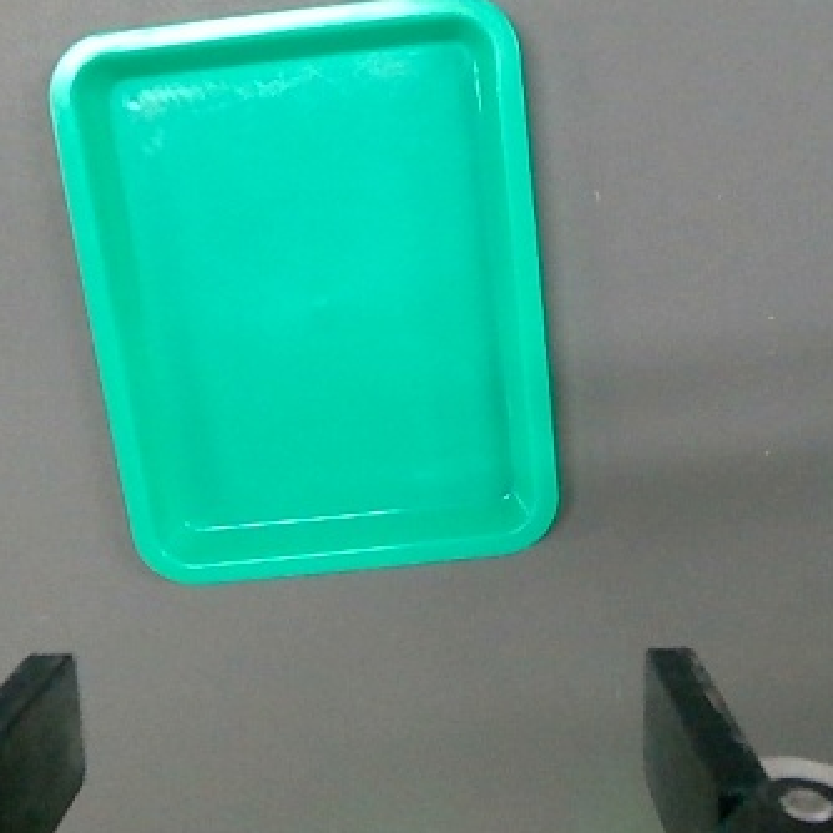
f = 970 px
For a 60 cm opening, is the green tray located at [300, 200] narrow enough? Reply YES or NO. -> YES
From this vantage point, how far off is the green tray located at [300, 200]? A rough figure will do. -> 0.58 m
